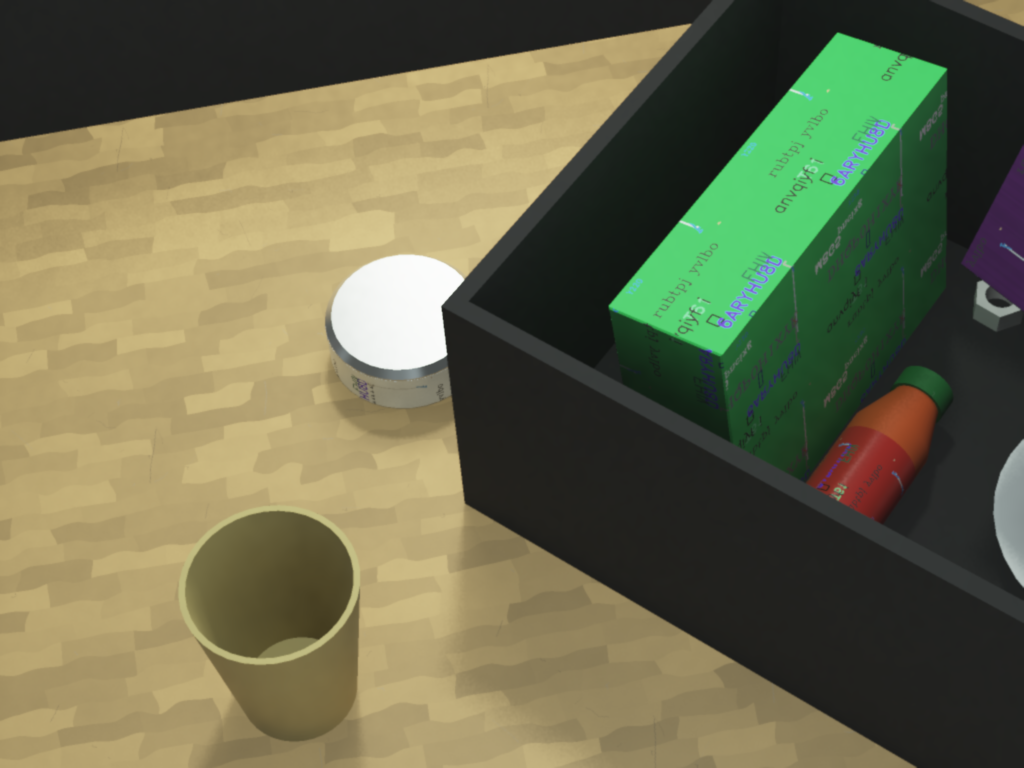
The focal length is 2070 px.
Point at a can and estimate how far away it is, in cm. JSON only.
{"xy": [393, 330], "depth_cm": 110.7}
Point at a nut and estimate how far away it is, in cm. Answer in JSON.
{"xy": [992, 312], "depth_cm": 111.9}
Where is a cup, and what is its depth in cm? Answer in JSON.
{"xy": [278, 610], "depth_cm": 101.9}
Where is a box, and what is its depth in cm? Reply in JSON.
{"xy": [799, 261], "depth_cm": 95.4}
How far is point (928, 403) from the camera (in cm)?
106.3
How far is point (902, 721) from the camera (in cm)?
96.2
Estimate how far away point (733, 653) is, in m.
1.018
